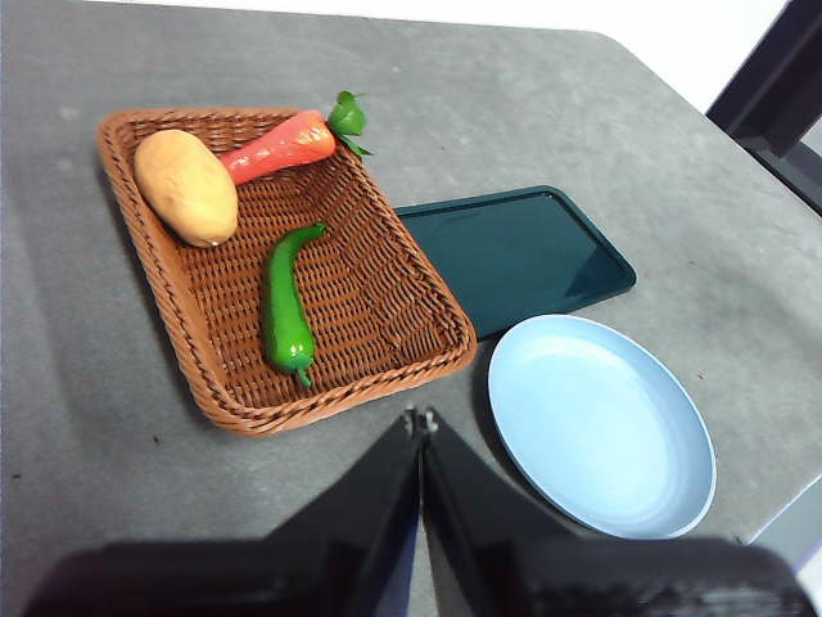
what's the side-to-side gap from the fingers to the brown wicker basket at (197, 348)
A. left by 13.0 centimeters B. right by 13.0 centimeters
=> A.
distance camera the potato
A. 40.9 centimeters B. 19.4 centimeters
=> A.
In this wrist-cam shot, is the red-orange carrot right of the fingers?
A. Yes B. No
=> B.
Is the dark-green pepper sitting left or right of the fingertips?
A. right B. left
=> B.
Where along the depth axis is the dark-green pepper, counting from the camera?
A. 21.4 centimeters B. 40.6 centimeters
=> B.
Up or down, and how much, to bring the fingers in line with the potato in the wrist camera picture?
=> up by 0.9 centimeters
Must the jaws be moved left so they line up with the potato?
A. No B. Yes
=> B.
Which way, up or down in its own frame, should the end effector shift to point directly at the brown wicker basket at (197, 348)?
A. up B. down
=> B.
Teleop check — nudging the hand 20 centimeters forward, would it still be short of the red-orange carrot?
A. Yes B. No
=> A.
